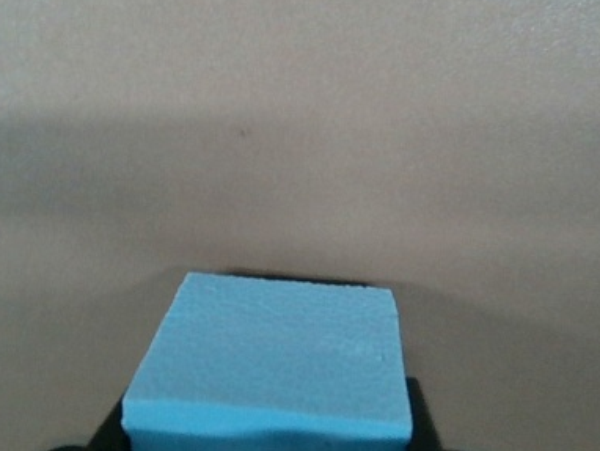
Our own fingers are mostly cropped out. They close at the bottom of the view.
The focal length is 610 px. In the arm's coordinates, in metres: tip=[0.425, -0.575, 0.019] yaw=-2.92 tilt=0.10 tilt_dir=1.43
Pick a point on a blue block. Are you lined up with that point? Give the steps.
Blue block: at (266, 421)
Going straight down, the gripper lands at: (276, 430)
Error right in the image: about 0.002 m
Error up in the image: about 0.024 m
Image right, in the arm's axes = (cos(yaw), sin(yaw)) = (cos(-2.92), sin(-2.92)) = (-0.976, -0.220)
Image up, in the arm's axes = (-sin(yaw), cos(yaw)) = (0.220, -0.976)
Move = error right * image right + error up * image up = 0.002 * (-0.976, -0.220) + 0.024 * (0.220, -0.976) = (0.003, -0.024) m
New position = tip + move = (0.425, -0.575) + (0.003, -0.024) = (0.428, -0.599) m
Distance to move = sqrt(0.003^2 + (-0.024)^2) = 0.024 m
Lined up (within 0.02 m)? 0.024 >= 0.02, so no
